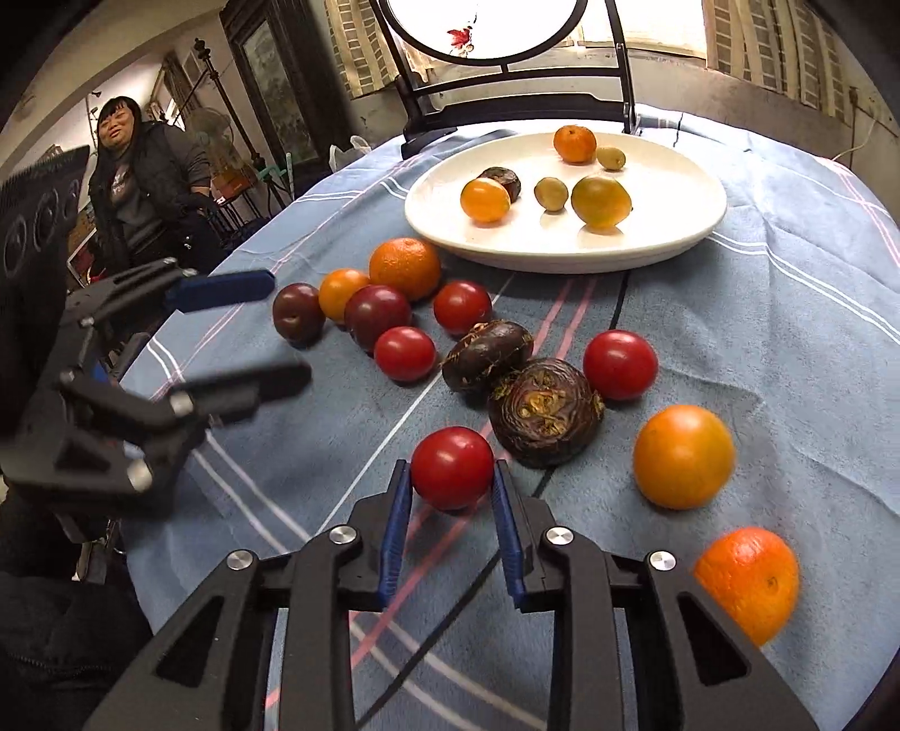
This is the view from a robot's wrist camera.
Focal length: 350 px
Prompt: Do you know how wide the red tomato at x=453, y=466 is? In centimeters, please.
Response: 2.9

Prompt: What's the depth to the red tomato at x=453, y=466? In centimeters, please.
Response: 10.8

